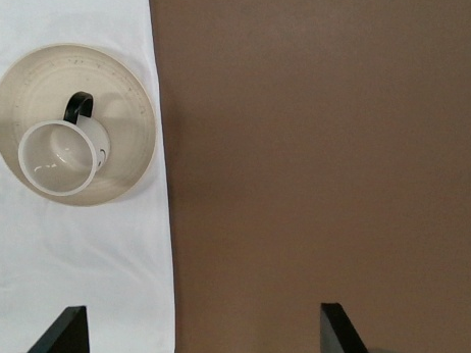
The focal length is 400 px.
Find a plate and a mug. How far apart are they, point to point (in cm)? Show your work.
Plate: at (132, 109), depth ~ 55.5 cm
Mug: at (60, 156), depth ~ 57.0 cm
Difference in the image plane ~ 12.6 cm
Depth difference = 57.0 - 55.5 = 1.5 cm
Straight-line distance = sqrt(difference in the image plane**2 + depth difference**2) = sqrt(12.6**2 + 1.5**2) = 12.7 cm
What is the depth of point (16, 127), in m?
0.558
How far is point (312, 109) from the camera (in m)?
0.565
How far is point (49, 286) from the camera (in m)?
0.631
